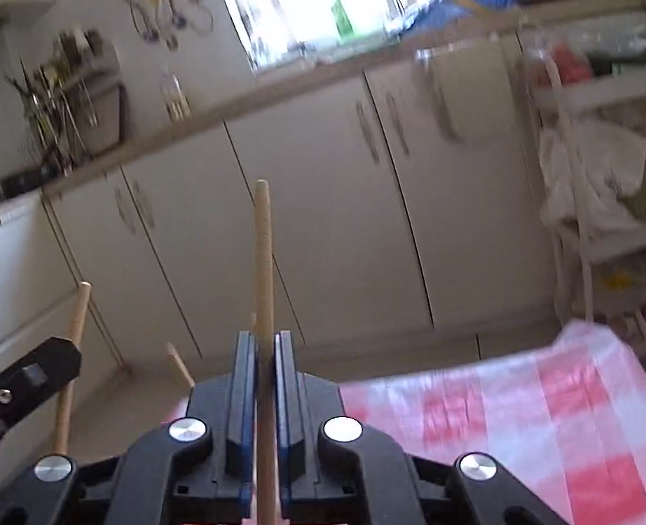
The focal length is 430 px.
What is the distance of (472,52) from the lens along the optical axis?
713 millimetres

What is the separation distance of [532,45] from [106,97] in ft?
5.255

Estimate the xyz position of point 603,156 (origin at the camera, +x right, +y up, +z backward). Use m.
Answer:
(0.519, 0.180, -0.648)

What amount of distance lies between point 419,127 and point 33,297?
4.057 ft

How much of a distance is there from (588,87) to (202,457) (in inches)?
30.45

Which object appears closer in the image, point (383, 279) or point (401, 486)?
point (401, 486)

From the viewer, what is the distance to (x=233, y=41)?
143.9cm

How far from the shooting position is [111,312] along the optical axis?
1381mm

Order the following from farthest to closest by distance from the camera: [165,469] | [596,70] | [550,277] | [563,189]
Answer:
[550,277]
[563,189]
[596,70]
[165,469]

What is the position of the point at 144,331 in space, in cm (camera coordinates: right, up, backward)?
(-60.4, -24.2, -137.8)

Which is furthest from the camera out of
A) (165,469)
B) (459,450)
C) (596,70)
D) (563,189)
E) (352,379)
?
(352,379)

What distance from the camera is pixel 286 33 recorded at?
57.99 inches

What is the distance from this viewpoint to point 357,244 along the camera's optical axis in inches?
42.40

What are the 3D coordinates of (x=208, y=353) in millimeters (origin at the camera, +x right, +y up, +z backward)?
(-367, -300, -1350)

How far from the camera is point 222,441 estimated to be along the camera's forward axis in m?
0.080

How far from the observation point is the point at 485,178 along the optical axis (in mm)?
918

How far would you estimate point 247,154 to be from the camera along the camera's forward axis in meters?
1.045

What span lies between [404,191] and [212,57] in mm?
983

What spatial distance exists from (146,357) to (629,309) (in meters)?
1.477

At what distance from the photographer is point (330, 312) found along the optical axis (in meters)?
1.182

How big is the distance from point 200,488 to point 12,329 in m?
1.352

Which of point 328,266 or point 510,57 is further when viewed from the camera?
point 328,266

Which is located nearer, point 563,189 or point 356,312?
point 563,189
